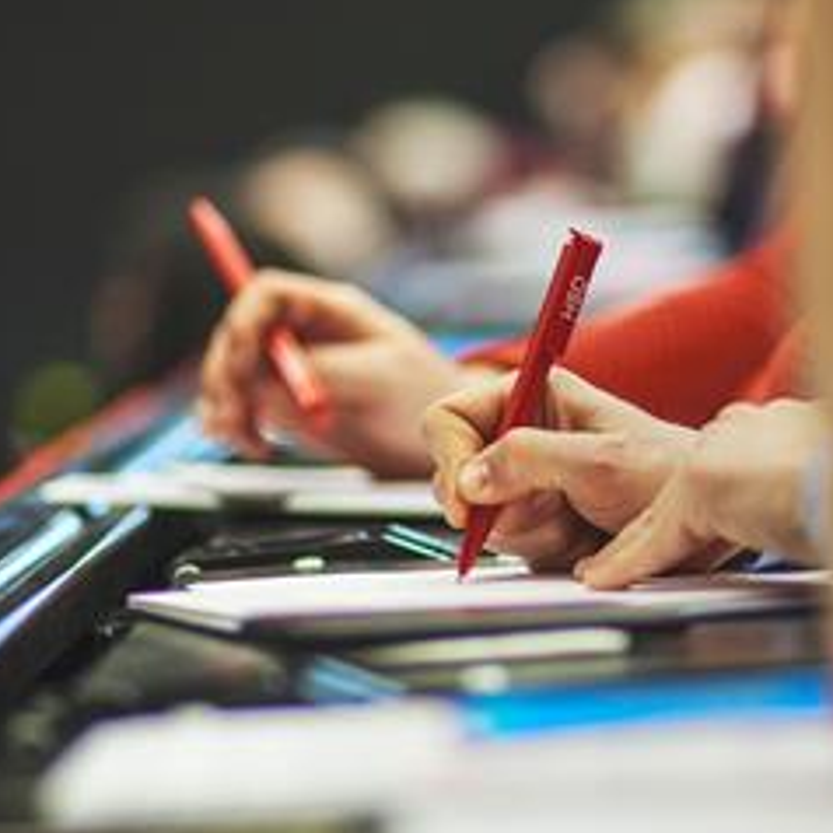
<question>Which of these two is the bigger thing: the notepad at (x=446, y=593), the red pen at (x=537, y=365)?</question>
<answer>The notepad.</answer>
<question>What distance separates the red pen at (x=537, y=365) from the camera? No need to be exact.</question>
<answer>1.5 m.</answer>
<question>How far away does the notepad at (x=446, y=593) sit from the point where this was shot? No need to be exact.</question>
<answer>1.4 m.</answer>
